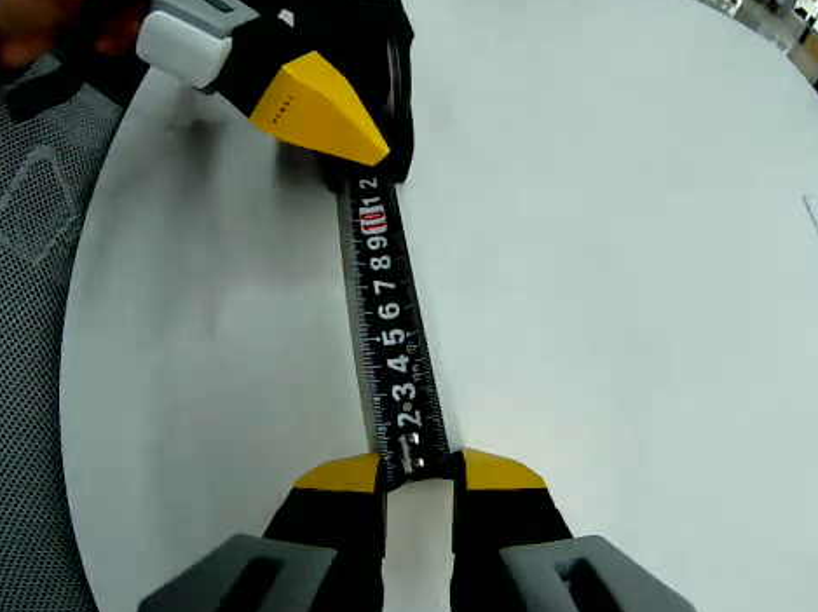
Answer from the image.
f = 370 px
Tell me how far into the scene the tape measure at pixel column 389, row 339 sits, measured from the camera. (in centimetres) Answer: 12.3 cm.
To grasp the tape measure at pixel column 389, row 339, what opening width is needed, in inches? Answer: 0.9 in.
